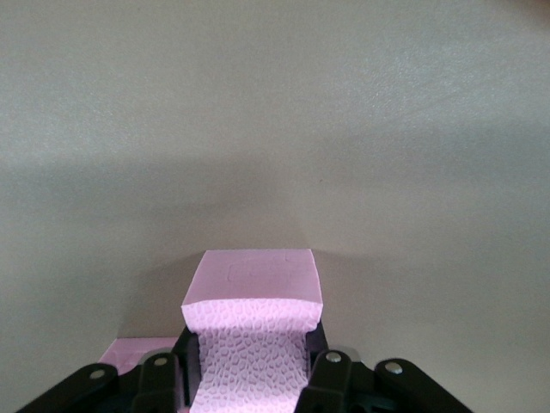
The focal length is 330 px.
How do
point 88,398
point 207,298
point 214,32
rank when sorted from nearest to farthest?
point 88,398 < point 207,298 < point 214,32

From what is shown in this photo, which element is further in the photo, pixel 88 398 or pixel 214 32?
pixel 214 32

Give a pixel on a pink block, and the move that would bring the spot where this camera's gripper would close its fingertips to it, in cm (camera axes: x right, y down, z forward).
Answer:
(253, 310), offset (0.1, -1.9, -3.0)

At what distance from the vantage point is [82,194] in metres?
0.184

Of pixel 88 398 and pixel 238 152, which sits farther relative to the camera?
pixel 238 152

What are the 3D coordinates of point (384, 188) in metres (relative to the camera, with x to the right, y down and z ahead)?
(0.060, -0.011, 0.185)

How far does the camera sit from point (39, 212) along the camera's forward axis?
7.34 inches

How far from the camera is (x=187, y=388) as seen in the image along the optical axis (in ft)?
0.396

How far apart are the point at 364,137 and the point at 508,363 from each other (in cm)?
17.2

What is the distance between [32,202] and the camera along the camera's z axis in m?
0.185

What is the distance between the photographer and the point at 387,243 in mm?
192

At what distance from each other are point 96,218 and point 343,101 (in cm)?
15.1

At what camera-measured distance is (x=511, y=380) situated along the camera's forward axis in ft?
0.694

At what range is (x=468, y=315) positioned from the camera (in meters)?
0.202

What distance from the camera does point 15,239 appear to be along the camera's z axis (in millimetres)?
189

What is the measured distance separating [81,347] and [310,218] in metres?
0.162

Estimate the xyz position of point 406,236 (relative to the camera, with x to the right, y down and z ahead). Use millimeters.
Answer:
(74, 16, 191)

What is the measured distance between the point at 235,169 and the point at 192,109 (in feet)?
0.127
